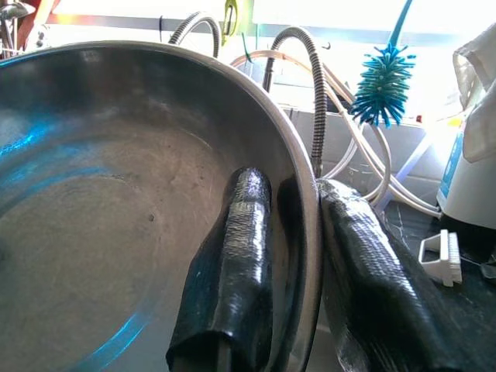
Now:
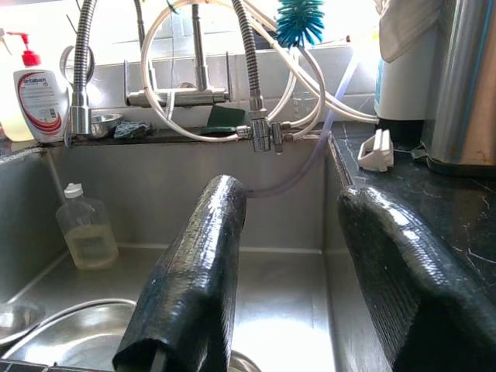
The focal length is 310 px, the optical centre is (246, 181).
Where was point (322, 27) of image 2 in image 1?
[403, 111]
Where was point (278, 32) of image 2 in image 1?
[354, 105]
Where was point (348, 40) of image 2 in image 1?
[418, 120]
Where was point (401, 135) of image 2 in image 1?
[467, 239]
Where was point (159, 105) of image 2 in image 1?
hidden
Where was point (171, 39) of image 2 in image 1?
hidden
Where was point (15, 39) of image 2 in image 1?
hidden
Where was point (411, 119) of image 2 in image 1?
[482, 226]
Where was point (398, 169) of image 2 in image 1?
[466, 287]
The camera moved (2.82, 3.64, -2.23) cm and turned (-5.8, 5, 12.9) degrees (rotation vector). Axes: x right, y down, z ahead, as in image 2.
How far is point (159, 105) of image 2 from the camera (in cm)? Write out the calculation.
Match in image 1: hidden, so can't triangulate
Depth ≈ 52.2 cm
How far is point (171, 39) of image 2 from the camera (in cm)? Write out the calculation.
Match in image 1: hidden, so can't triangulate
Depth ≈ 54.9 cm
